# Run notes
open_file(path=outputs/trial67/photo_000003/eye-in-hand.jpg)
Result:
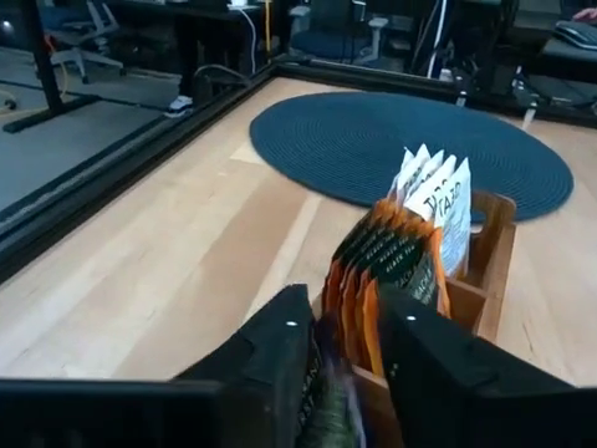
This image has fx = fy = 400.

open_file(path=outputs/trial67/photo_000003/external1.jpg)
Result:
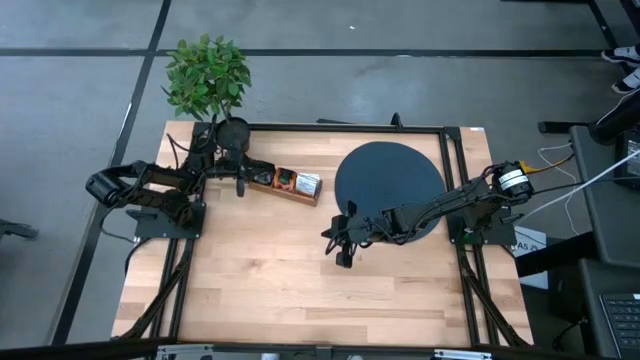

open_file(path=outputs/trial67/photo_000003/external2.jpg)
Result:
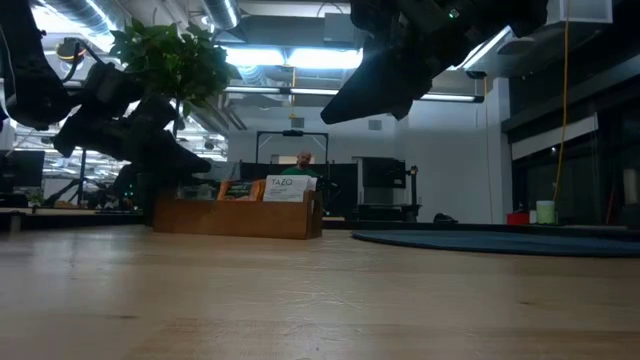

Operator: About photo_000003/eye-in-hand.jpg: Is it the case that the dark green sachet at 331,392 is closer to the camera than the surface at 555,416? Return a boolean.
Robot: False
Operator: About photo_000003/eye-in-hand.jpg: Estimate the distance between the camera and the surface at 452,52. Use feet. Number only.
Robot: 2.9
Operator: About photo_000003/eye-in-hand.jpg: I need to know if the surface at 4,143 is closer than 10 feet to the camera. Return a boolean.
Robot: True
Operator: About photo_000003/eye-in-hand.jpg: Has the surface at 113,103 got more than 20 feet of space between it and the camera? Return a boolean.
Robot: False
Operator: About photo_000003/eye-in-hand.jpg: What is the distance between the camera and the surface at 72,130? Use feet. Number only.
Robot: 8.0
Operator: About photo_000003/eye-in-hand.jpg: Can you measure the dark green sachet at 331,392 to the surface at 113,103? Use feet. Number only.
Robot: 10.3
